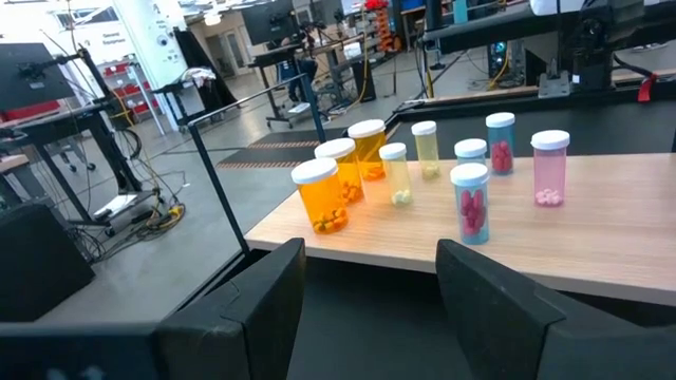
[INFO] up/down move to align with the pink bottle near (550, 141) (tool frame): up by 2 mm
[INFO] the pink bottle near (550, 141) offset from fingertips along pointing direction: 169 mm
